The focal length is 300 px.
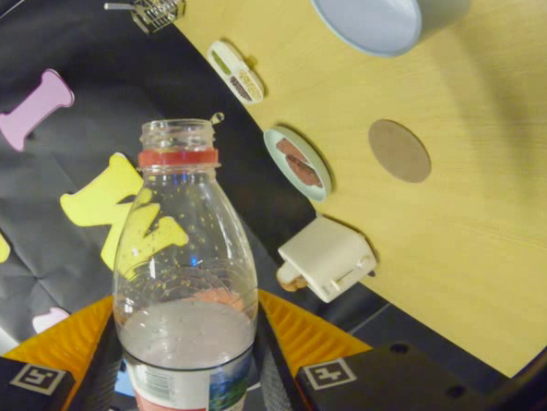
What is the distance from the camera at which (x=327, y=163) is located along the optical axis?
571 mm

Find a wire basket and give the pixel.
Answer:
(157, 8)

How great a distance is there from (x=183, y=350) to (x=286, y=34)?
0.418 meters

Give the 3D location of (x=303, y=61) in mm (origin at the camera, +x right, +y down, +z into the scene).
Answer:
(55, -224, 378)

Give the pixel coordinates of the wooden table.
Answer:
(507, 204)

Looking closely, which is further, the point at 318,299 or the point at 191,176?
the point at 318,299

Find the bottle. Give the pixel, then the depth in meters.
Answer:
(183, 279), 0.094 meters

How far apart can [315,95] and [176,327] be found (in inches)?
16.68

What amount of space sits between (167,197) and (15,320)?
1306 mm

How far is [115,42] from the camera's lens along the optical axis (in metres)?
0.668

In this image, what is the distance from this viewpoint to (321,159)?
0.573 metres

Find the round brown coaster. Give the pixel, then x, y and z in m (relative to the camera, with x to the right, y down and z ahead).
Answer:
(400,150), at (0.164, -0.072, 0.351)

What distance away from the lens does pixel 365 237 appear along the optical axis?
65.5 cm

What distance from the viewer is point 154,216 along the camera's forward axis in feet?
0.307

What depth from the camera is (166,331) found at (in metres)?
0.091

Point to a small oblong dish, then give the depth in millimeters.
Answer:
(235,73), 566 millimeters

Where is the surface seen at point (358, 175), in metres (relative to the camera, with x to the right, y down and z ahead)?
(0.148, -0.054, 0.505)

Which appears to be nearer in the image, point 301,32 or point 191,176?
point 191,176

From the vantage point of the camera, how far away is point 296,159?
2.026ft

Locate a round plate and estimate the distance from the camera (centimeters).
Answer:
[298, 163], 62.4 centimeters

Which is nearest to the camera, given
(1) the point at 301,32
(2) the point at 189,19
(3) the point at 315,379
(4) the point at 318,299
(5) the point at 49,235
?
(3) the point at 315,379

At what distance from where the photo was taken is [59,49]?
2.054 ft

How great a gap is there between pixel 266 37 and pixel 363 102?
196 mm
